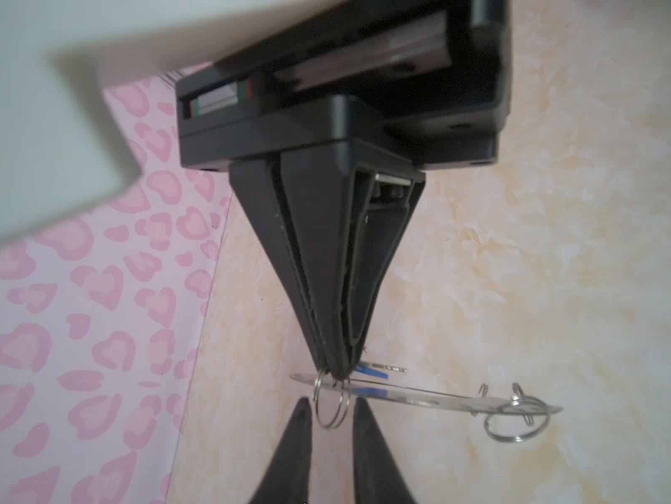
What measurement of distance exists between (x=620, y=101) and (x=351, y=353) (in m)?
0.34

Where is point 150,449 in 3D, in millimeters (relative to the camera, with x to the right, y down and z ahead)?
(-315, 314, 475)

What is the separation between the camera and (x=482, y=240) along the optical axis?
290mm

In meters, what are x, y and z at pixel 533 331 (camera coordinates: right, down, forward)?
(0.166, 0.063, 0.239)

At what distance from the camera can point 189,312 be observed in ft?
1.89

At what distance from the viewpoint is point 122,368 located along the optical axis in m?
0.47

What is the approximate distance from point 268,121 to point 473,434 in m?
0.28

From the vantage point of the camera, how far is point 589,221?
0.24m

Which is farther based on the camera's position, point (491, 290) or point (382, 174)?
point (491, 290)

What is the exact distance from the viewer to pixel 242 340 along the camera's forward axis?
1.540 feet

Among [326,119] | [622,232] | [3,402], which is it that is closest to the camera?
[326,119]

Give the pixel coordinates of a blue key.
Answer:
[372, 372]

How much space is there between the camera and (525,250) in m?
0.26

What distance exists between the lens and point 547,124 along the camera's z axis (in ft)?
0.95

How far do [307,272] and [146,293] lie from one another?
55.5 cm

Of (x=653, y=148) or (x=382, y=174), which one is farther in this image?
(x=653, y=148)

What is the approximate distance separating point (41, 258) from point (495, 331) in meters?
0.61

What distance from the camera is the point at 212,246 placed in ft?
2.13
